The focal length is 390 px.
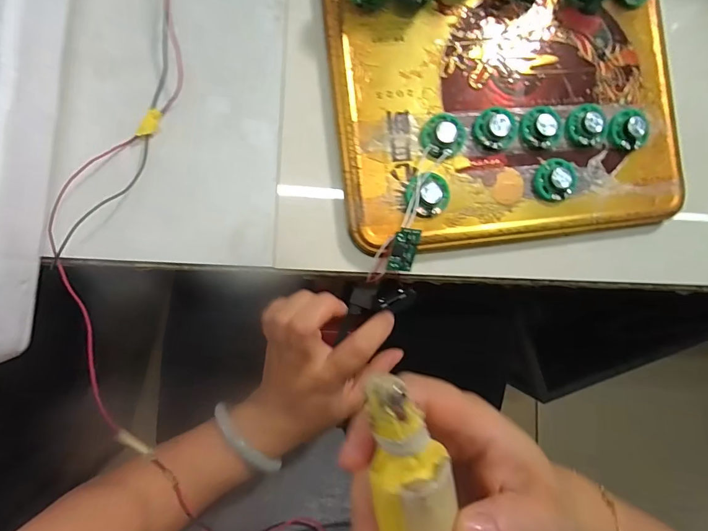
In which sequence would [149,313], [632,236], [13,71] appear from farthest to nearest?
[149,313] → [632,236] → [13,71]

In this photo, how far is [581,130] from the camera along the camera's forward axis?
263mm

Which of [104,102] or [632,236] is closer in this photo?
[104,102]

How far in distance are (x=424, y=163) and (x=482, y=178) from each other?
0.136 ft

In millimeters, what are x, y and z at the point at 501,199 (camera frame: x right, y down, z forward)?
(98, -44, 260)

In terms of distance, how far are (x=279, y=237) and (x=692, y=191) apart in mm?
369

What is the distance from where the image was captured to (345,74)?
0.248m

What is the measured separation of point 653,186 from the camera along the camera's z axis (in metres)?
0.278

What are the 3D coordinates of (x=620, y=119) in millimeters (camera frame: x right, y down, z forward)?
(182, -100, 268)

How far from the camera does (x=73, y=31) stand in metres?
0.230

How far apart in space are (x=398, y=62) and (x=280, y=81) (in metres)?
0.078

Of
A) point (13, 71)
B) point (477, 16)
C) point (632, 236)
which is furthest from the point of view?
point (632, 236)

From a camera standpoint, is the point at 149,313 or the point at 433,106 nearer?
the point at 433,106

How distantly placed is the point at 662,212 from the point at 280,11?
0.297 m

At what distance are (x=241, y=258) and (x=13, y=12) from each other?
17.0cm

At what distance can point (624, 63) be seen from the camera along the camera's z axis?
0.902 feet

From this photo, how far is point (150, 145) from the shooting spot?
23.8cm

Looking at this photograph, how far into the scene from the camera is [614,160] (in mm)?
272

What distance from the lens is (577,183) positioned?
268 millimetres

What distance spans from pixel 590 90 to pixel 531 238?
0.357ft

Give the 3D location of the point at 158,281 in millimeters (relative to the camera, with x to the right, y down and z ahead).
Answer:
(-281, 22, 556)

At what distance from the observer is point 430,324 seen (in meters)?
0.616

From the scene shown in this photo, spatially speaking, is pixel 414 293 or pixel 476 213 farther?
pixel 414 293
